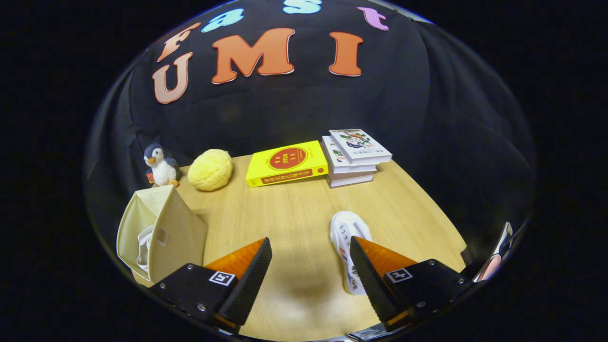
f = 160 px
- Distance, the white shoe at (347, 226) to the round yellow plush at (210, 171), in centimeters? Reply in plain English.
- Taking depth into account, the white shoe at (347, 226) and the round yellow plush at (210, 171) are 42.6 centimeters apart.
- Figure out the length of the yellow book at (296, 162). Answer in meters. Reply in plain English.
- Physically, the yellow book at (296, 162) is about 0.265 meters in length.
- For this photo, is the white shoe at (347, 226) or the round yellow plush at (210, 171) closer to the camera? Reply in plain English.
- Between the white shoe at (347, 226) and the round yellow plush at (210, 171), the lens is nearest to the white shoe.
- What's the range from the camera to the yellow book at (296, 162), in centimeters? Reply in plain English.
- The yellow book at (296, 162) lies at roughly 50.4 centimeters from the camera.
